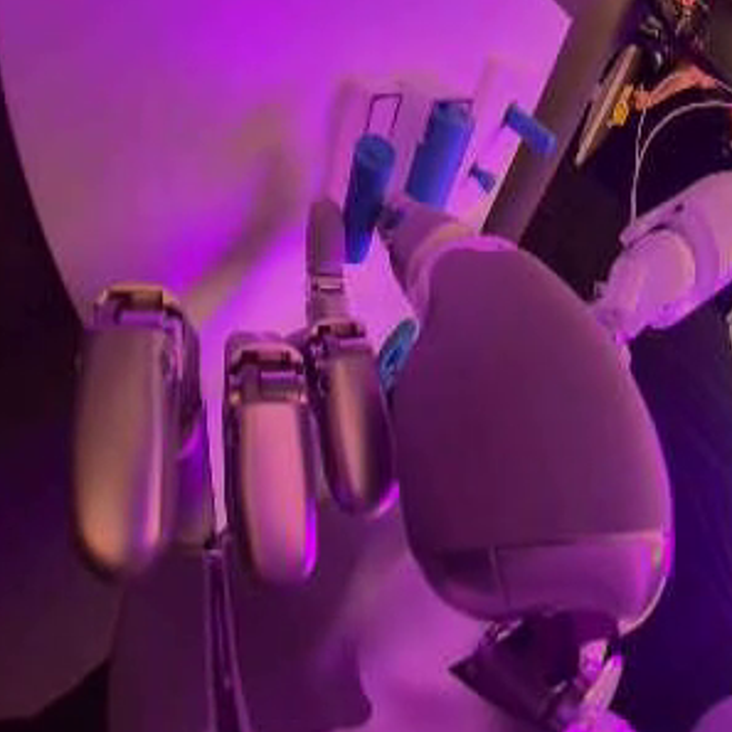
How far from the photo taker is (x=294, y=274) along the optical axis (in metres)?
0.161

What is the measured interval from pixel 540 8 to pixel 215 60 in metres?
0.240

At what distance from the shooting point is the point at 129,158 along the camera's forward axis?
7.1 cm

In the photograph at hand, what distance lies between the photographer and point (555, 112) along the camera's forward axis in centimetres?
33.5

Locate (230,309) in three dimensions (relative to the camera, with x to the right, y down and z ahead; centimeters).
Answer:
(-6.1, -1.9, 14.2)

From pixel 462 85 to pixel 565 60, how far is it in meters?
0.231

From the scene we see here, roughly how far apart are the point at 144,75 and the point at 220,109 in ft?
0.086

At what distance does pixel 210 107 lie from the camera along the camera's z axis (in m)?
0.080

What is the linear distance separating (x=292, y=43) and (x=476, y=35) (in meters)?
0.122

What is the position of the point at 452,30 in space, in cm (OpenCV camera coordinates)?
(4.2, -13.2, 12.5)

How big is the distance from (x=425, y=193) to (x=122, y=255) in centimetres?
13.5

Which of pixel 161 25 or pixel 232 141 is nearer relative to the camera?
pixel 161 25

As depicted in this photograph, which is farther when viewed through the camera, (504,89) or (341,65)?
(504,89)

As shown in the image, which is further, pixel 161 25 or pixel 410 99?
pixel 410 99

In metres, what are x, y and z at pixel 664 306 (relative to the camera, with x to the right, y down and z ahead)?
(0.336, -0.040, 0.277)

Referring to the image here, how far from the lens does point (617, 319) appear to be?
31.6 centimetres

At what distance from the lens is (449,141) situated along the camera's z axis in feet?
0.442

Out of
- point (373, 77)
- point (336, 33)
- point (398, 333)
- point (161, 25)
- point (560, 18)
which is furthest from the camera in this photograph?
point (398, 333)

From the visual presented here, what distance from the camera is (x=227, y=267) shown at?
0.126 meters

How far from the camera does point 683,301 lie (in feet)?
0.864

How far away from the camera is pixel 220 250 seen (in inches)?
4.64

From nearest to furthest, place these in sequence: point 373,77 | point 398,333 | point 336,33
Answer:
point 336,33
point 373,77
point 398,333
